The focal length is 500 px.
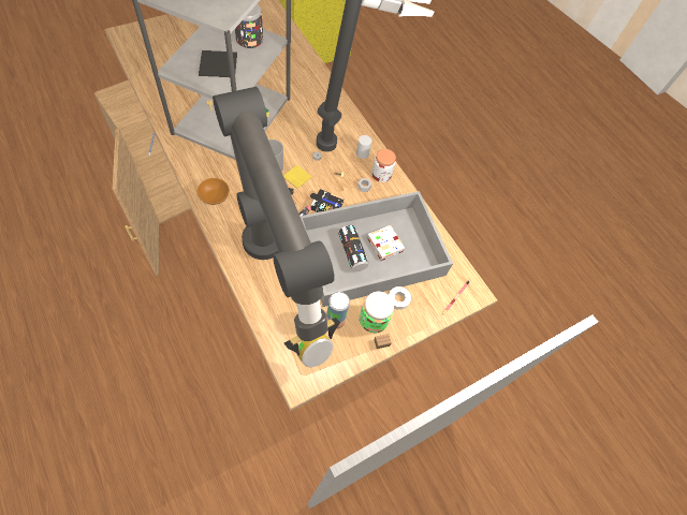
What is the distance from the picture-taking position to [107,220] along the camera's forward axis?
98.95 inches

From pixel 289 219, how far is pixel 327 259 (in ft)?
0.395

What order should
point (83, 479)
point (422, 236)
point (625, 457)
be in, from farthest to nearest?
point (625, 457)
point (83, 479)
point (422, 236)

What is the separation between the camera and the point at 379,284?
54.73 inches

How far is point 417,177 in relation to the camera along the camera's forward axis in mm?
2838

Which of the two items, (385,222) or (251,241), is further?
(385,222)

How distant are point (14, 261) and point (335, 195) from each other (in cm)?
172.7

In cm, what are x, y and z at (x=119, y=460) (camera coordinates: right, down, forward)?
(-88.5, 80.5, 199.6)

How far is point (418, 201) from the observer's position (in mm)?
1542

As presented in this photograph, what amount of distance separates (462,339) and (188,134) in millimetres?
1523

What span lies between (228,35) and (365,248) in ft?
2.222

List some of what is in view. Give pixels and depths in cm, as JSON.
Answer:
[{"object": "tile", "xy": [215, 63], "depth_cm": 146.7}, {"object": "bowl", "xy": [213, 191], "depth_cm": 155.1}, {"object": "can", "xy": [353, 248], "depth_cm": 144.1}, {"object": "jar", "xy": [376, 311], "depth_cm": 129.9}]

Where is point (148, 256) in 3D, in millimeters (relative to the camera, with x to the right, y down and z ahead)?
(-863, -2, 2235)

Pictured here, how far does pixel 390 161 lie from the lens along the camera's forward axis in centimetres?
155.9

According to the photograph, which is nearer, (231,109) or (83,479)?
(231,109)

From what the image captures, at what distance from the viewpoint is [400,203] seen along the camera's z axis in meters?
1.550

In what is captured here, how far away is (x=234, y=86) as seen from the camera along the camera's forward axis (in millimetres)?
1337

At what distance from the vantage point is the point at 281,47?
1540 mm
